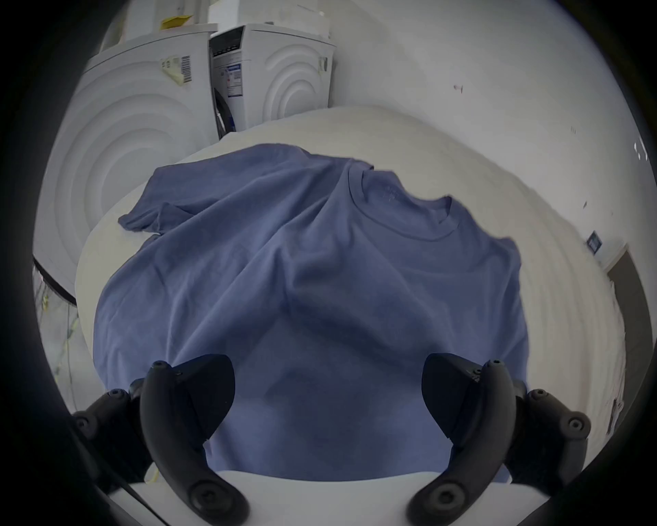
nearest to cam (the point at (473, 279)|the point at (373, 165)): the point at (473, 279)
distance from camera to the point at (473, 251): 18.4 centimeters
depth order the point at (177, 336) vs the point at (242, 172) - farther: the point at (242, 172)
the point at (242, 172) to the point at (373, 165) straight line: 18.9 centimeters
depth order the point at (263, 359) vs the point at (329, 220) - farther: the point at (329, 220)
true distance the point at (263, 359) to the point at (473, 251): 23.4 centimeters
